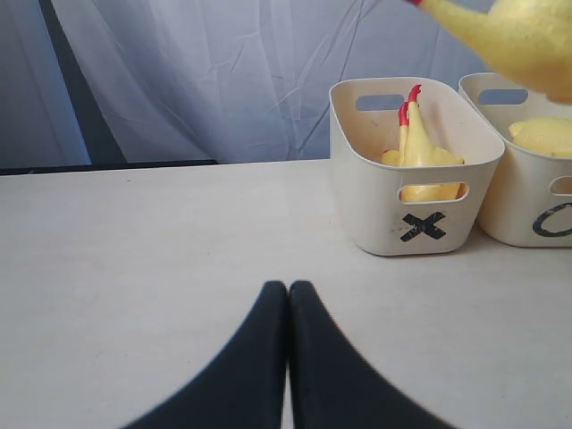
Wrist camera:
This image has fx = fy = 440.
Query: how far is the point at (187, 90) from the point at (285, 63) in real life
Roughly is fine. Reply in plain English.
Result: The actual distance between the point at (285, 63) and the point at (187, 90) is close to 20 centimeters.
Query: how far apart the point at (234, 315) and the point at (107, 383)
Roughly is fine. Reply in plain English.
Result: Straight-line distance, the point at (234, 315) to the point at (107, 383): 14 centimeters.
Query: Looking at this photo, what's the depth of the point at (285, 63)? Roughly is fine. Reply in plain English.
Result: The point at (285, 63) is at a depth of 80 centimeters.
